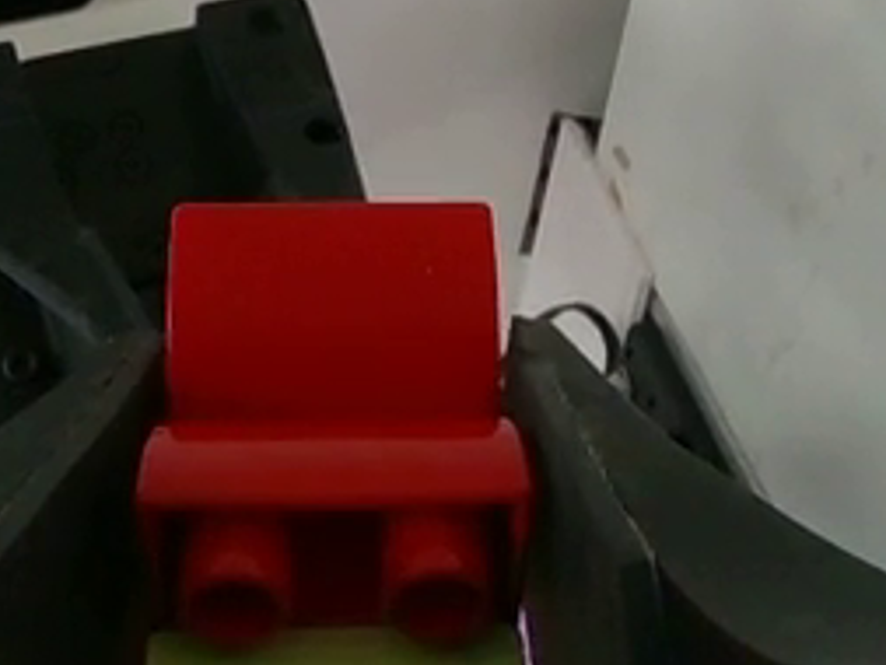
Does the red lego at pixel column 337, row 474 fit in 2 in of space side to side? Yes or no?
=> yes
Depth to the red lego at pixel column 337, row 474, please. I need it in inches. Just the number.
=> 4.4
